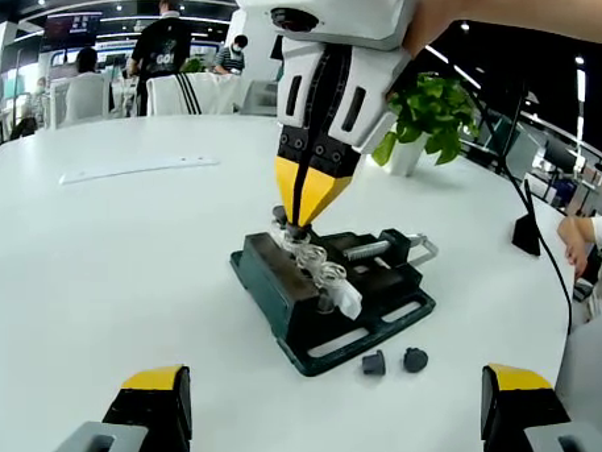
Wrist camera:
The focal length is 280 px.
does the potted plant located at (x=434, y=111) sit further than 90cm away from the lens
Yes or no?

No.

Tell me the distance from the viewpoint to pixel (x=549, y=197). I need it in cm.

That's 341.8cm.

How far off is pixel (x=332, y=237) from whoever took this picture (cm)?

The camera is 30.8cm from pixel (x=332, y=237).

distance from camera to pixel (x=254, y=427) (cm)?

Roughly 12.3cm from the viewpoint.

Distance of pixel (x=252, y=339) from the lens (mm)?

Close to 181mm.

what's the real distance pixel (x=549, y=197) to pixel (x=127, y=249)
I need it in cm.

It comes to 553.4cm.

